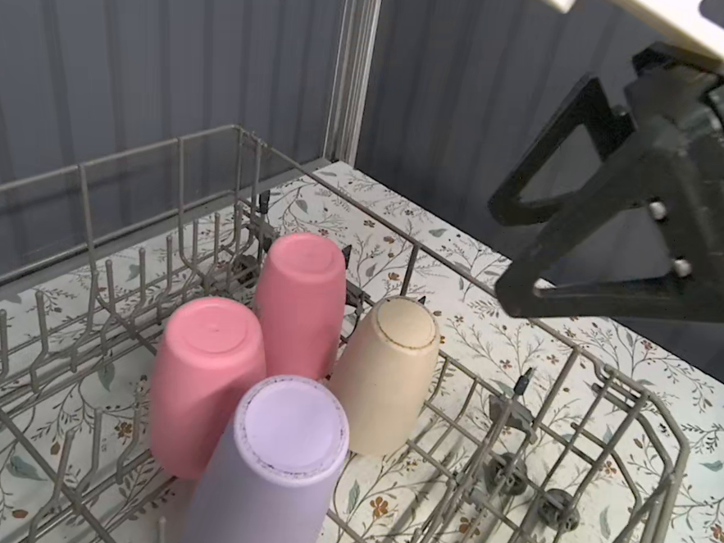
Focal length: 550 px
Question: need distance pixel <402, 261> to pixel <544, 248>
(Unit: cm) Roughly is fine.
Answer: 52 centimetres.

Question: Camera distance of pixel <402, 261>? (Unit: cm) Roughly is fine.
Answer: 71 centimetres.

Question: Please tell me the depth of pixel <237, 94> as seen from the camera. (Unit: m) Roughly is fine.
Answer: 0.72 metres.

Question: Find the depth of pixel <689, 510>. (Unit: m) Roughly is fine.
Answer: 0.49 metres.

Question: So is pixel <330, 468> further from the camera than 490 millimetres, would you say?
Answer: No.

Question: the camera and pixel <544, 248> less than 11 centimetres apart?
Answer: No.

